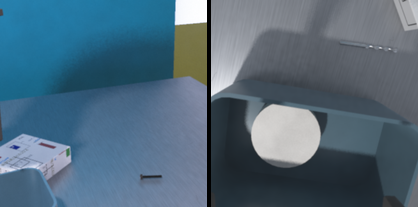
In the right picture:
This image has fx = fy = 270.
**Question:** Compute the displacement from the fingertips to the cap in the end-effector frame. I need it in inches. Digits only. Use signs: + is right and down and forward.
**Answer:** [-0.5, -0.1, 4.2]

**Question:** What would it take, sideways and vertically, for the arm to point at the drill bit, in inches? Digits only. Use signs: + is right and down.
**Answer:** [2.2, -3.0]

**Question:** Please say distance from gripper finger tip until the bin. I need it in inches. Digits only.
**Answer:** 5.3

**Question:** What is the depth value of the drill bit, in inches? Digits only.
**Answer:** 9.1

